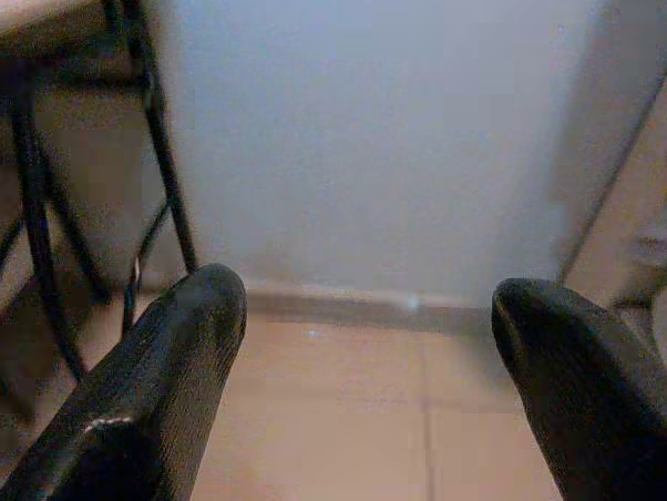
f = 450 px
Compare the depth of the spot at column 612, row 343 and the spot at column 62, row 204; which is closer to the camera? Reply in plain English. Looks like the spot at column 612, row 343.
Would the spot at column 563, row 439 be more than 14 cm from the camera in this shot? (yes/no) no
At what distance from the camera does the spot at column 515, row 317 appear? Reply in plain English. 9.1 cm, roughly.
